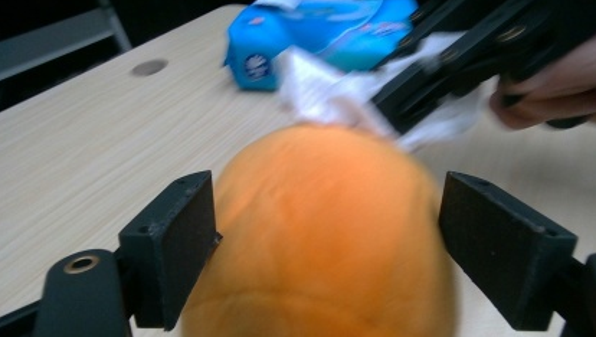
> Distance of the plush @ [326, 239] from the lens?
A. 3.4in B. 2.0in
A. 3.4in
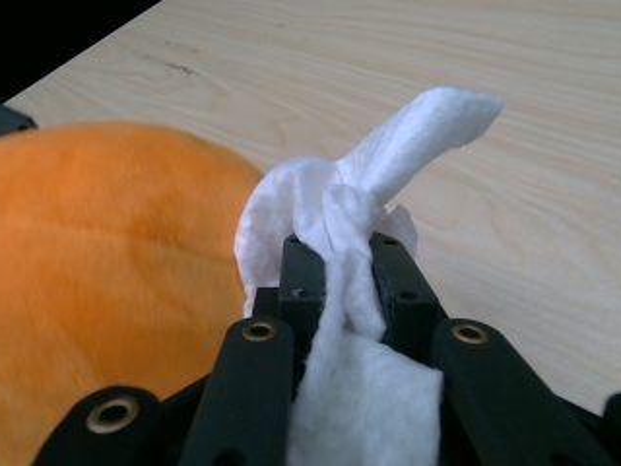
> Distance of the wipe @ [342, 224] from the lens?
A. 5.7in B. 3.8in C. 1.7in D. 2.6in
B. 3.8in
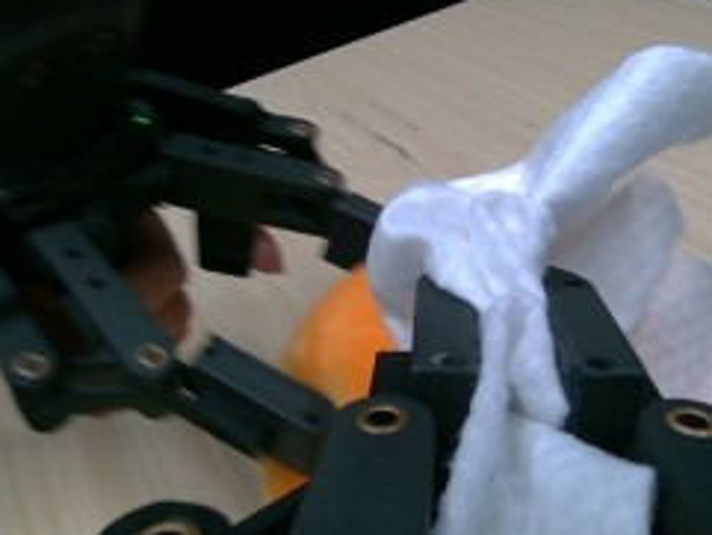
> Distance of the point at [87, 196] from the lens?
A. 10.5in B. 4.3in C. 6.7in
C. 6.7in
